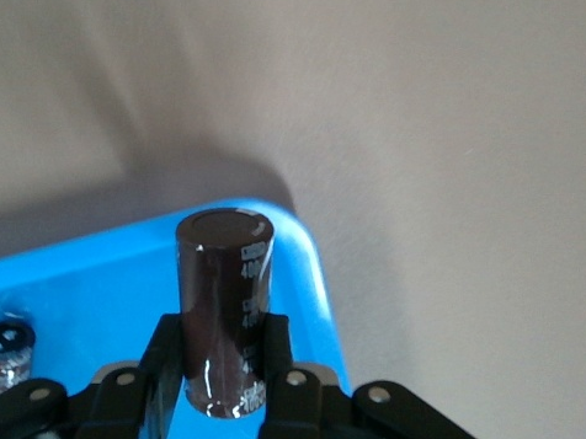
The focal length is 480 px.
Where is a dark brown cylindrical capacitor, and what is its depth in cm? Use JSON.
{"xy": [225, 244], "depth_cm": 13.2}
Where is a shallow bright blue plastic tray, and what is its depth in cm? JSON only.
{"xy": [94, 293], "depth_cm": 24.5}
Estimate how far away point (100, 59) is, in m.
0.208
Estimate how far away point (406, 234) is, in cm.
25.0
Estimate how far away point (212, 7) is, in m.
0.204
